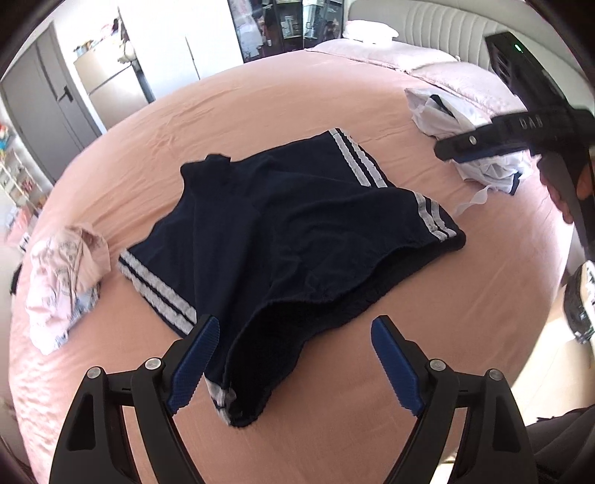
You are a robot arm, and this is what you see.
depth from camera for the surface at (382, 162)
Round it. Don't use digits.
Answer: twenty-six centimetres
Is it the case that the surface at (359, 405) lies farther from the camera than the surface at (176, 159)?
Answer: no
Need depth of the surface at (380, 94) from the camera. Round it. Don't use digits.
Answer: thirty-nine centimetres
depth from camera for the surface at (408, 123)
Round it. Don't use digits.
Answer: thirty-one centimetres
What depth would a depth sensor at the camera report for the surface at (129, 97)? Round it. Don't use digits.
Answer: one hundred eight centimetres
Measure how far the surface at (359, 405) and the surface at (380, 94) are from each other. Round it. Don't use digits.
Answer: fifty-five centimetres
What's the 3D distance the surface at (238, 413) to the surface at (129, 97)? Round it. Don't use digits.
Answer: two hundred two centimetres
